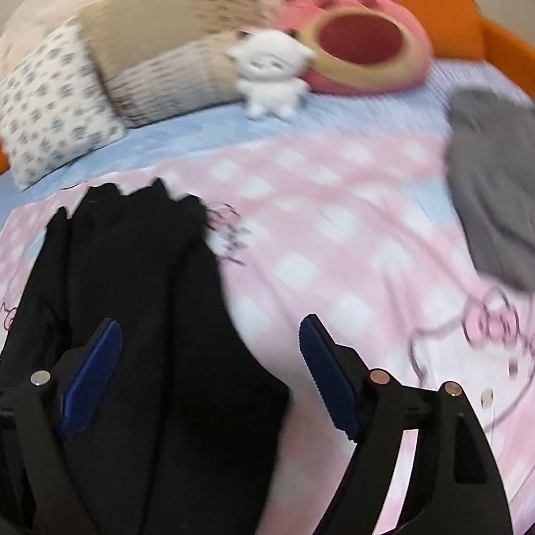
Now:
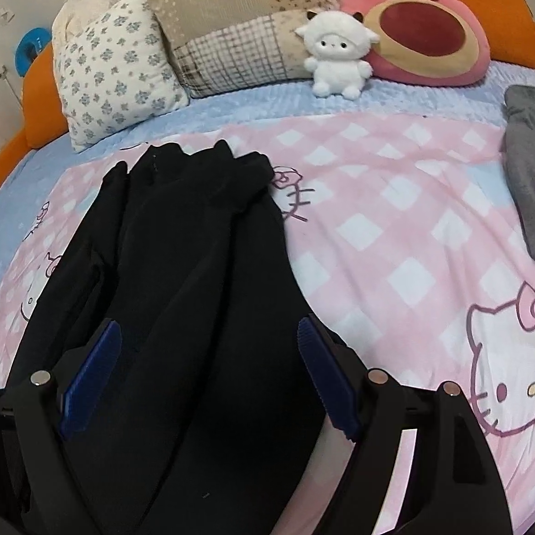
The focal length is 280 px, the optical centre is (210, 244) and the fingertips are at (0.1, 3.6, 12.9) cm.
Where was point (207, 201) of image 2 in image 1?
[145, 252]
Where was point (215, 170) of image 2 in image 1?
[151, 216]
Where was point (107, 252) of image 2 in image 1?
[58, 306]
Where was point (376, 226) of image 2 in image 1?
[313, 264]
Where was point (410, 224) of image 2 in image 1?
[347, 257]
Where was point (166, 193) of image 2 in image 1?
[107, 241]
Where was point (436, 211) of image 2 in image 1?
[374, 240]
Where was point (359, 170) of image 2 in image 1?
[294, 201]
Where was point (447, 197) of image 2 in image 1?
[385, 224]
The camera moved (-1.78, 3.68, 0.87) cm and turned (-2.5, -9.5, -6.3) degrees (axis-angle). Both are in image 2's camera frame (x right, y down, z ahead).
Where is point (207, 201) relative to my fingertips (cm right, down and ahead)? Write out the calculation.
Same point in image 1: (145, 252)
Lens distortion: small
With the camera's turn undone = (145, 252) rotated by (2.5, 9.5, 6.3) degrees = (193, 235)
Disparity in y = 235 - 201 = 34 px
Pixels from centre = 235 - 244 = -9 px
Depth = (focal length * move down - pixels from centre * move ahead) / disparity = (280 * 3.68 - (-9) * 0.87) / 34 = (1030.4 - (-7.83)) / 34 = 1038.23 / 34 = 30.5 cm
Right of the camera = (x - centre x) * depth / focal length = (207 - 210) * 30.5 / 280 = -0.3 cm
Down from the camera = (y - centre y) * depth / focal length = (201 - 244) * 30.5 / 280 = -4.7 cm
Offset = (right, down, depth) - fingertips = (-0.3, -4.7, 30.5) - (0.1, 3.6, 12.9) = (-0.4, -8.3, 17.6) cm
Between the fingers? no
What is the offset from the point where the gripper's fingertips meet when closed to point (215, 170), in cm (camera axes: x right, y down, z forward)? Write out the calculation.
Same point in image 1: (151, 216)
Lens distortion: small
With the camera's turn undone = (151, 216) rotated by (2.5, 9.5, 6.3) degrees = (202, 201)
Disparity in y = 201 - 170 = 31 px
Pixels from centre = 201 - 244 = -43 px
Depth = (focal length * move down - pixels from centre * move ahead) / disparity = (280 * 3.68 - (-43) * 0.87) / 31 = (1030.4 - (-37.41)) / 31 = 1067.81 / 31 = 34.4 cm
Right of the camera: about 0.6 cm
Down from the camera: about -9.4 cm
Offset = (right, down, depth) - fingertips = (0.6, -9.4, 34.4) - (0.1, 3.6, 12.9) = (0.5, -13.0, 21.5) cm
Between the fingers? no
